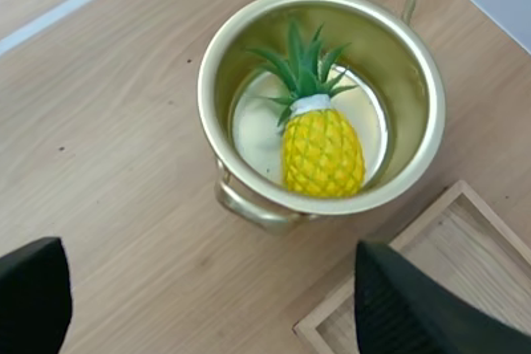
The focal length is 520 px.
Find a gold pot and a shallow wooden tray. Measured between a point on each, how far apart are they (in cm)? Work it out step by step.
Gold pot: at (394, 110), depth ≈ 40.2 cm
Shallow wooden tray: at (457, 241), depth ≈ 37.7 cm
Difference in the image plane ≈ 10.5 cm
Depth difference = 40.2 − 37.7 = 2.5 cm
Distance = √(difference in the image plane² + depth difference²) = √(10.5² + 2.5²) = 10.8 cm
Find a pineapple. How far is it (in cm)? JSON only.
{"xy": [321, 146], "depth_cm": 34.6}
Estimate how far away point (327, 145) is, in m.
0.347
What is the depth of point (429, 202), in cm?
39.7
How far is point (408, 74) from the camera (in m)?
0.380
